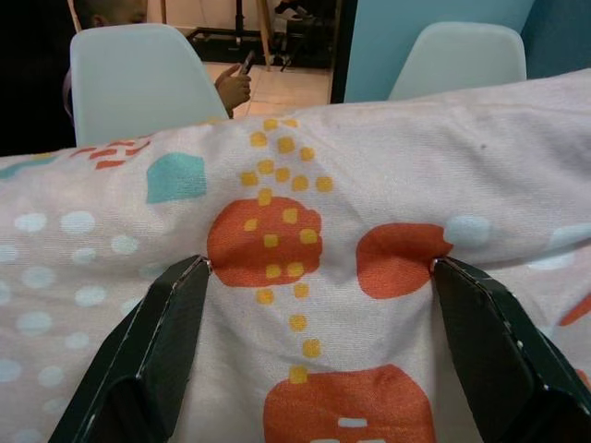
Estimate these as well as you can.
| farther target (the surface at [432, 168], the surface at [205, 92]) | the surface at [205, 92] |
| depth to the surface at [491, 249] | 107 mm |
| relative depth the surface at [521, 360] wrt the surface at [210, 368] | -34 mm |
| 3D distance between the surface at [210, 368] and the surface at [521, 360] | 76 mm |
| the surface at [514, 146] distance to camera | 104 mm |
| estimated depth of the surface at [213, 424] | 99 mm |
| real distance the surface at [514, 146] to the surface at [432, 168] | 23 mm |
